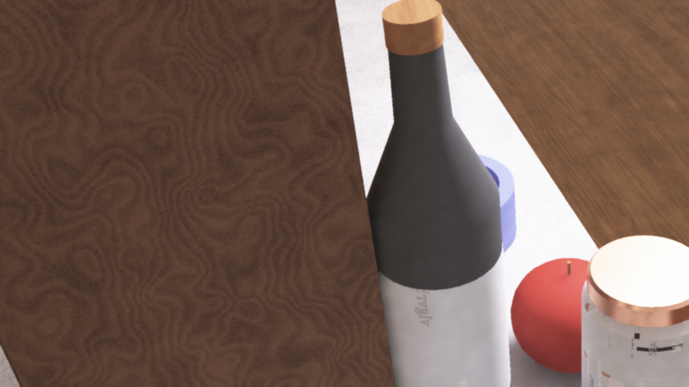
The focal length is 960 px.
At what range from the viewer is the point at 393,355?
589mm

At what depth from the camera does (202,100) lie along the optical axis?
459 mm

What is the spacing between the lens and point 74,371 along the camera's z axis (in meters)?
0.524

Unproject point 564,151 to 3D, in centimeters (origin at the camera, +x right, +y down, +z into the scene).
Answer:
(49.2, -9.4, 214.8)

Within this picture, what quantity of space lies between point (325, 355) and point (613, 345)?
0.539 ft

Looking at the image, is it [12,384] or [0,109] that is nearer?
[0,109]

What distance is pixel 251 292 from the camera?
528mm

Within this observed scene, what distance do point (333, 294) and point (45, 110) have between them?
0.632ft

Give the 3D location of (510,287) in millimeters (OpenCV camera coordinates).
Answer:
(130, 74, 749)

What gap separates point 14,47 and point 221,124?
10.1 centimetres

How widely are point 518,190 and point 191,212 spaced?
43.4 cm

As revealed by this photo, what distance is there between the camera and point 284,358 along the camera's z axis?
1.836ft

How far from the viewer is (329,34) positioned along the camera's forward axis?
45.9cm

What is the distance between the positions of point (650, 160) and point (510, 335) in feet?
4.854

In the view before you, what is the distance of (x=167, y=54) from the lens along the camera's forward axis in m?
0.442

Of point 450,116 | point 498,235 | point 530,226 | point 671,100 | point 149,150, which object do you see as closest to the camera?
point 149,150

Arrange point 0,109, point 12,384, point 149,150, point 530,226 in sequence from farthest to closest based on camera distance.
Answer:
point 530,226 → point 12,384 → point 149,150 → point 0,109

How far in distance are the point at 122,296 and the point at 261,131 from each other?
4.65 inches

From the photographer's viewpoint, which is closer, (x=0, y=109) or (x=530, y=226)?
(x=0, y=109)

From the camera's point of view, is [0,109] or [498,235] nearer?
[0,109]

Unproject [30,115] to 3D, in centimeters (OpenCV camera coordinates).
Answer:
(-14.4, -3.6, 44.0)

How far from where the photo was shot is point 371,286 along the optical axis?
21.60 inches

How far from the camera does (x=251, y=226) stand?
50.5 cm
